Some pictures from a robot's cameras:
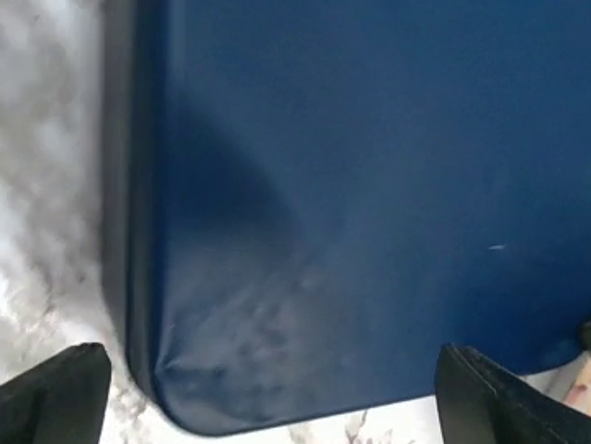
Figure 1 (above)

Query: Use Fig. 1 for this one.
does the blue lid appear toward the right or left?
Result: right
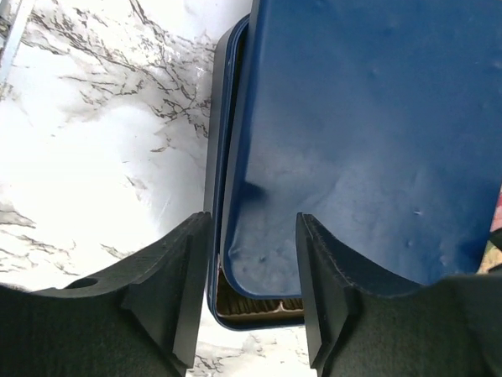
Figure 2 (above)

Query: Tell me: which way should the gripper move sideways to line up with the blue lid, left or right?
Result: right
